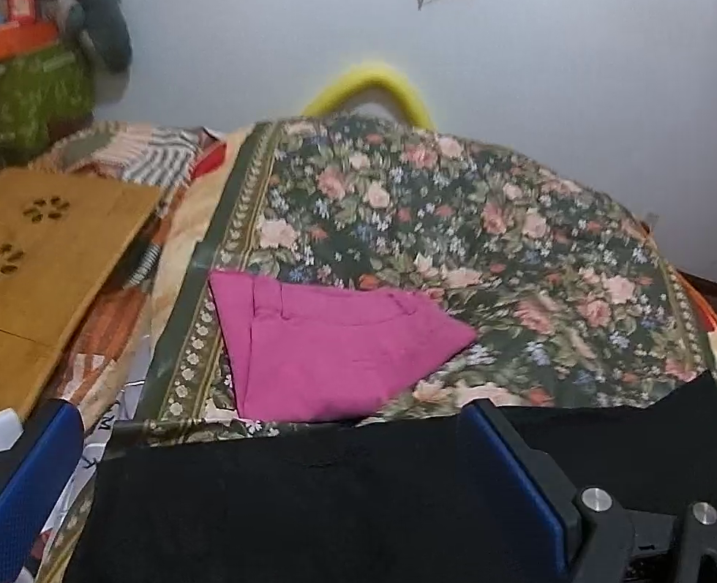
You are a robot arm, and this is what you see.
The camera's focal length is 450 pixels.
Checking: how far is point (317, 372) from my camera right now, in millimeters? The depth is 424 mm.
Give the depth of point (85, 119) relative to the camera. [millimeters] Its depth is about 1305 mm.
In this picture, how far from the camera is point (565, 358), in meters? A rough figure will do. Roughly 0.42 m.
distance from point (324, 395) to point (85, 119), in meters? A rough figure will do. That's roughly 1.47 m.
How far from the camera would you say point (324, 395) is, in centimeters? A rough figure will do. Somewhere near 41 cm.
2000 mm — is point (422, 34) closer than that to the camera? Yes
